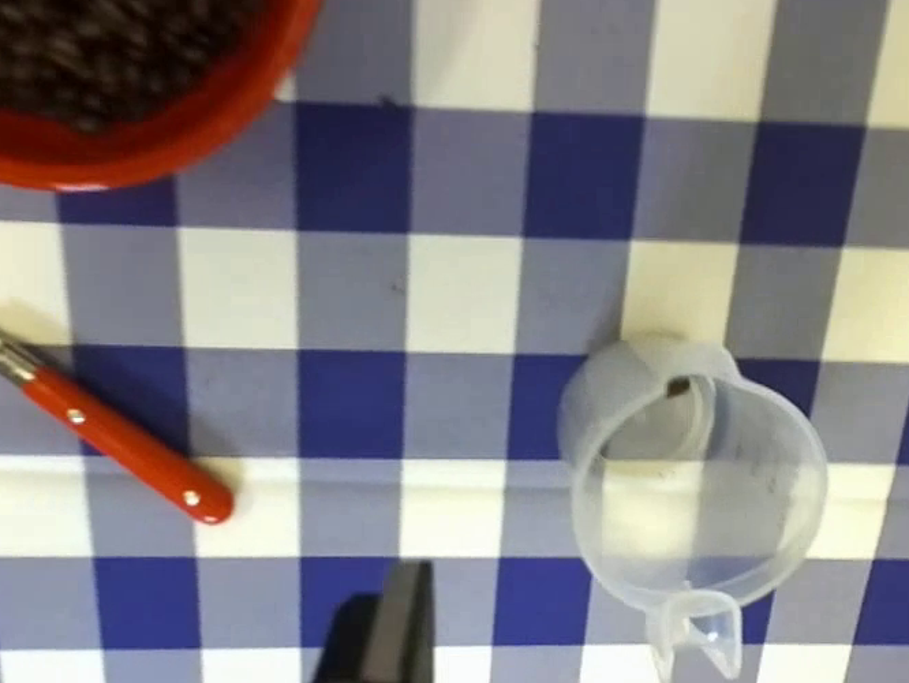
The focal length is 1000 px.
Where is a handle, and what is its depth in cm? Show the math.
Pixel: (62, 398)
Edges: (33, 376), (229, 516)
Apparent size = √((229 - 33)² + (516 - 376)²) = 241 px
True size ≈ 8.5 cm
Distance from the camera = focal length · true size / apparent size = 1000 · 8.5 / 241 = 35.3 cm
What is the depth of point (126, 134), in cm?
30.4
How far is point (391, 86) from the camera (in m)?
0.34
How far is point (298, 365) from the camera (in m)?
0.38
